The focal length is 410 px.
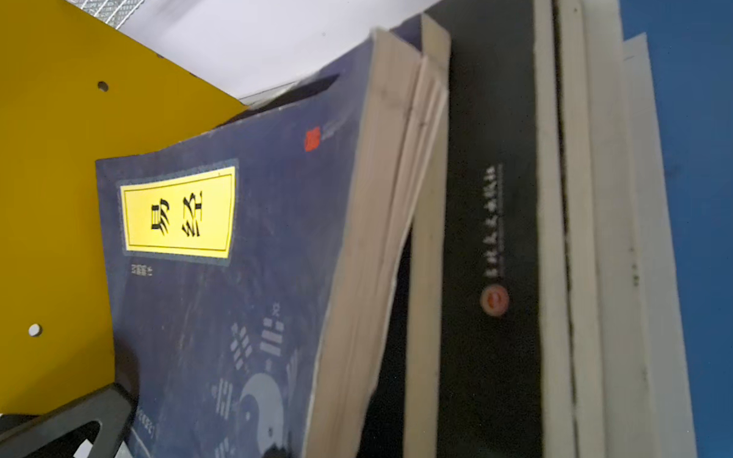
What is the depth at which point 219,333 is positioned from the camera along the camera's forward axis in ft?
0.420

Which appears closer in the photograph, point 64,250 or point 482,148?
point 482,148

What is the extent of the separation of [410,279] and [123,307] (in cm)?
16.3

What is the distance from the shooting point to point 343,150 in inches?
3.54

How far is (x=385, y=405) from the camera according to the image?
94 millimetres

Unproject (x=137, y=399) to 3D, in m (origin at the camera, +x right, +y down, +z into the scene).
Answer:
(-0.107, 0.074, 0.175)

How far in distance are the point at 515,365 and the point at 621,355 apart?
0.030 m

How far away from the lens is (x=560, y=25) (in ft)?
0.380

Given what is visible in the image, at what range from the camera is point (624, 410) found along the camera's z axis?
0.328ft

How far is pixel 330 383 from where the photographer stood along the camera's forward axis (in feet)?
0.283

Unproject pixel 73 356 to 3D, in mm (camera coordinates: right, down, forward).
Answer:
(-150, 61, 189)

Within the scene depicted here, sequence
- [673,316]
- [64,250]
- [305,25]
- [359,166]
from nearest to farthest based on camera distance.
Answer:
[359,166], [673,316], [64,250], [305,25]

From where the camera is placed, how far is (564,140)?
0.108 meters

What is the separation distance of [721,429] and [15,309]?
264 millimetres

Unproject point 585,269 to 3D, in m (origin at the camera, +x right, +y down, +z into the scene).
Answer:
(0.049, 0.009, 0.104)

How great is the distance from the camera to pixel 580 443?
9.1 centimetres

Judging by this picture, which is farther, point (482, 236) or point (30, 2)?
point (30, 2)

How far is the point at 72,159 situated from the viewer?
7.84 inches

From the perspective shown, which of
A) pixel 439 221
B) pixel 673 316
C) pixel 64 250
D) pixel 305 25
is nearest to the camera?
pixel 439 221

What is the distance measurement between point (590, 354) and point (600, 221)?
3.1cm

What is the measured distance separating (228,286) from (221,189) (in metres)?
0.031

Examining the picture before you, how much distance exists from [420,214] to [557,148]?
0.112ft

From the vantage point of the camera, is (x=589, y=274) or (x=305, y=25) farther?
(x=305, y=25)
